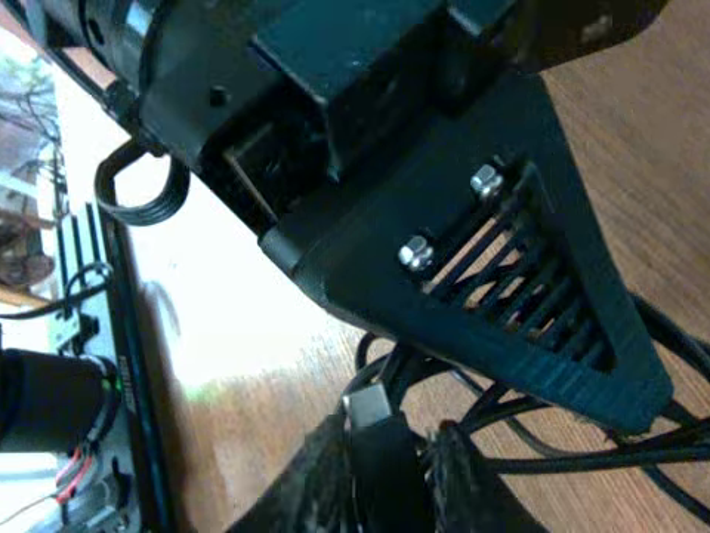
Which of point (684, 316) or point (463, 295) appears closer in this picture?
point (463, 295)

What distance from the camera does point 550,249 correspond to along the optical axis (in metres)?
0.103

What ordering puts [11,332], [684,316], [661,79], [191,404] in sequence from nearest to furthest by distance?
[684,316] < [661,79] < [191,404] < [11,332]

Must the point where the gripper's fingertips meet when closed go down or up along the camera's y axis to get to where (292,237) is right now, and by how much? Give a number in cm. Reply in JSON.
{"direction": "up", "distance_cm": 4.0}

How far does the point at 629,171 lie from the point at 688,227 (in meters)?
0.043

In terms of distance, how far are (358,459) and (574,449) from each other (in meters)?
0.187

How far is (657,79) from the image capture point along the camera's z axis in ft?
0.837

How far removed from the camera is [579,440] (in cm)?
21.9

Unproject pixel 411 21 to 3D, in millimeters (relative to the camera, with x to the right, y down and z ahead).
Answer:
(10, -41, 80)

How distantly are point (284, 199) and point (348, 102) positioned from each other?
0.082 feet

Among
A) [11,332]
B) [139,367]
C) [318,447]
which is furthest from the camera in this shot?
[11,332]

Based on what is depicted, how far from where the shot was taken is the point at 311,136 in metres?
0.089

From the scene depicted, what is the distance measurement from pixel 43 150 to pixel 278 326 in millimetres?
2523

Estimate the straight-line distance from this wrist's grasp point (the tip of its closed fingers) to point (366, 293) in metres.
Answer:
0.030

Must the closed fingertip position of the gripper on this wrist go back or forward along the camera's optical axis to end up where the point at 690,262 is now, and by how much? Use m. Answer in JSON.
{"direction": "forward", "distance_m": 0.124}

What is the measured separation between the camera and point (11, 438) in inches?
11.48

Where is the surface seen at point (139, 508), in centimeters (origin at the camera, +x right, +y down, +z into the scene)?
(-13.0, 14.7, 30.2)

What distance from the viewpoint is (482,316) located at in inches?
3.87

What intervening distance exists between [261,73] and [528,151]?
0.189 feet

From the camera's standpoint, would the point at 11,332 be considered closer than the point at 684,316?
No

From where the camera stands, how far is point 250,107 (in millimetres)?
76

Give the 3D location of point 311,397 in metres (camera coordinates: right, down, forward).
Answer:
(-0.026, 0.081, 0.301)

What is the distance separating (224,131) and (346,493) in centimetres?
5.7

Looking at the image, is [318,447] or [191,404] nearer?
[318,447]

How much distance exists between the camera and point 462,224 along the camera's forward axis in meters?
0.099

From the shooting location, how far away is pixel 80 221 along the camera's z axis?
0.460 metres

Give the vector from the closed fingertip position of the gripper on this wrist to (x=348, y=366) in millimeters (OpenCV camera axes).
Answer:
(-11, 26, 201)
